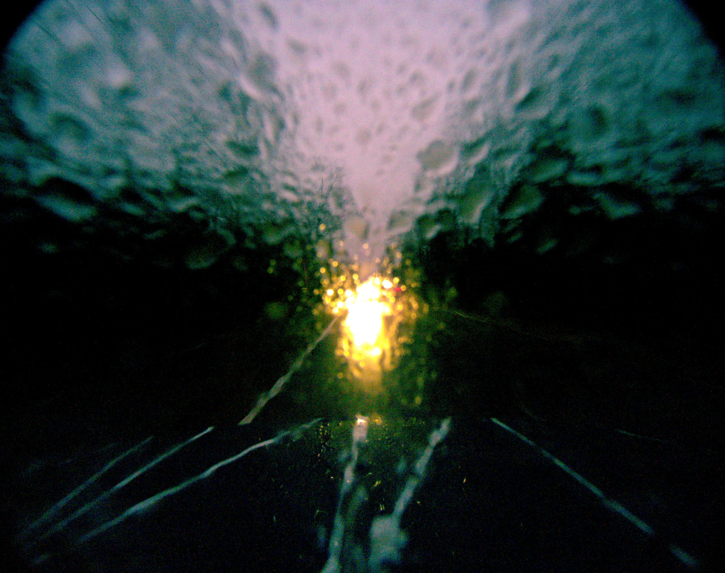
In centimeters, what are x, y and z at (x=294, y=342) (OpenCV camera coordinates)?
(-230, 174, 840)

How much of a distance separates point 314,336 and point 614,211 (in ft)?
48.4

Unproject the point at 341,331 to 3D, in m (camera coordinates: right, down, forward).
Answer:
(-0.87, 1.62, 9.83)

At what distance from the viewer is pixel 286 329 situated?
10992mm

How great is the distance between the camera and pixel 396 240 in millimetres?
54312

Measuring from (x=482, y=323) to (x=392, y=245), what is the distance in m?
51.5

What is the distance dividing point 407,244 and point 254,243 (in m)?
54.2

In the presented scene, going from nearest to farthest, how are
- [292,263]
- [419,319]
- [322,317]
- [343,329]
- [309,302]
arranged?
[343,329], [419,319], [322,317], [292,263], [309,302]

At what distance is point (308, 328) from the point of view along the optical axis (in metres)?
11.1

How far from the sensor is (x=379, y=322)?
469 inches

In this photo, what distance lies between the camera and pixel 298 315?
17029 mm

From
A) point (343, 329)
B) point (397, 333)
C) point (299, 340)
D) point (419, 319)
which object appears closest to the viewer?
point (299, 340)

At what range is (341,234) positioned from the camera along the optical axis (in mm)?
68332

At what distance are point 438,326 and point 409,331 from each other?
1.83m

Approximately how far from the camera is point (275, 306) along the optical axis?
2303 centimetres

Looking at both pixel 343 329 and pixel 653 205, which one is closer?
pixel 343 329

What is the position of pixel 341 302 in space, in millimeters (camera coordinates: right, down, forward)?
(-2425, 1483, 27870)

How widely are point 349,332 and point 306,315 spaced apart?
7.59m

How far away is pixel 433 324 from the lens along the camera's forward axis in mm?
11085

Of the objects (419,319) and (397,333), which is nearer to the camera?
(397,333)

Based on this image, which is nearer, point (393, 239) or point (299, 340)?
point (299, 340)

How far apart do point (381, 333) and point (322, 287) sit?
58.4 m

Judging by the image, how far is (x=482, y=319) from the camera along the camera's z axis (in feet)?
44.0
